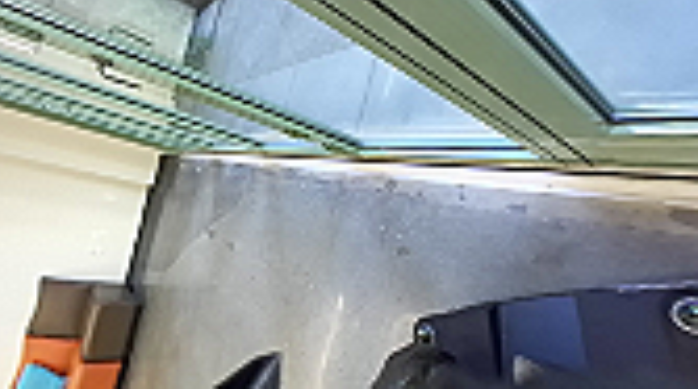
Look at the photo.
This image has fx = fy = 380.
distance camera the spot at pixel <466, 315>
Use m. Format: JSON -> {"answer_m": 0.928}
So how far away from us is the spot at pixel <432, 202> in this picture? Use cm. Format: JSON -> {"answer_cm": 143.6}
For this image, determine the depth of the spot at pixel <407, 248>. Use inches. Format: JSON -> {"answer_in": 58.0}
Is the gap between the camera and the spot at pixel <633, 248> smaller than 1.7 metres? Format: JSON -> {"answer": true}
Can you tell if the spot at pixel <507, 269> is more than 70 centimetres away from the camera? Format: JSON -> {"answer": true}
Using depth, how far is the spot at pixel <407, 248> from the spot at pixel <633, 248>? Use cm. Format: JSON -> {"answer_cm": 72.3}
